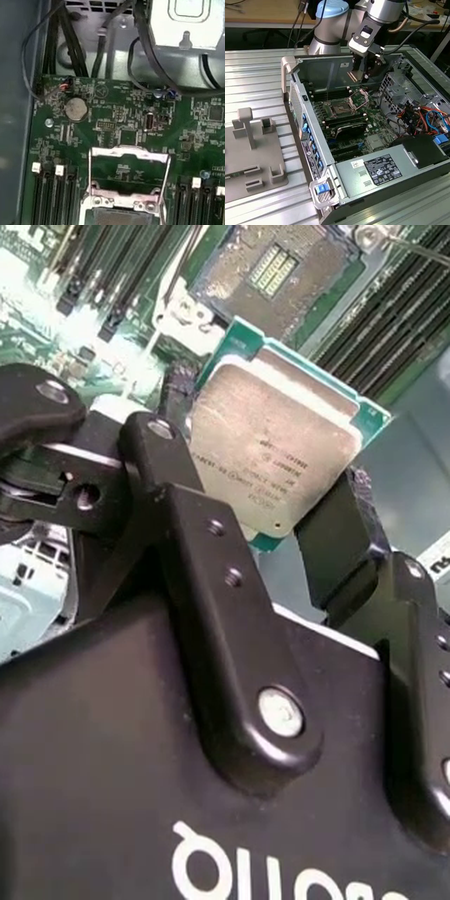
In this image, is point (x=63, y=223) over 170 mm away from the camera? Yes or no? yes
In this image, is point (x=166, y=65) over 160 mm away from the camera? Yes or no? yes
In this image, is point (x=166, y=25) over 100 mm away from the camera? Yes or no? yes
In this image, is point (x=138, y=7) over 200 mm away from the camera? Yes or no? yes
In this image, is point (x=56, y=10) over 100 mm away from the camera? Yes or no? yes
